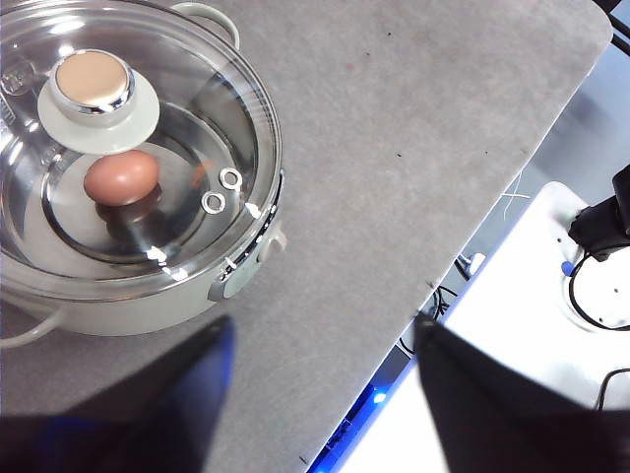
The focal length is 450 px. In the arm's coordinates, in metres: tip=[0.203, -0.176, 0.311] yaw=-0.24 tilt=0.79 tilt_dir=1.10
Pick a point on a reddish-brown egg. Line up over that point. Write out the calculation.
Reddish-brown egg: at (121, 177)
Going straight down, the gripper lands at: (248, 397)
Gap right in the image ≈ -0.114 m
Gap up in the image ≈ 0.154 m
Image right, in the arm's axes = (cos(yaw), sin(yaw)) = (cos(-0.24), sin(-0.24)) = (0.971, -0.238)
Image up, in the arm's axes = (-sin(yaw), cos(yaw)) = (0.238, 0.971)
Move = gap right × image right + gap up × image up = -0.114 × (0.971, -0.238) + 0.154 × (0.238, 0.971) = (-0.074, 0.177) m
Goal = tip + move = (0.203, -0.176) + (-0.074, 0.177) = (0.129, 0.001) m
Distance to move = √((-0.074)² + 0.177²) = 0.192 m
Lined up before moving (within 0.02 m)? 0.192 ≥ 0.02, so no
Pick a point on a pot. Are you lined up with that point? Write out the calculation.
Pot: at (149, 297)
Going straight down, the gripper lands at: (248, 397)
Gap right in the image ≈ -0.076 m
Gap up in the image ≈ 0.051 m
Image right, in the arm's axes = (cos(yaw), sin(yaw)) = (cos(-0.24), sin(-0.24)) = (0.971, -0.238)
Image up, in the arm's axes = (-sin(yaw), cos(yaw)) = (0.238, 0.971)
Move = gap right × image right + gap up × image up = -0.076 × (0.971, -0.238) + 0.051 × (0.238, 0.971) = (-0.062, 0.068) m
Goal = tip + move = (0.203, -0.176) + (-0.062, 0.068) = (0.141, -0.108) m
Distance to move = √((-0.062)² + 0.068²) = 0.092 m
Lined up (within 0.02 m)? 0.092 ≥ 0.02, so no
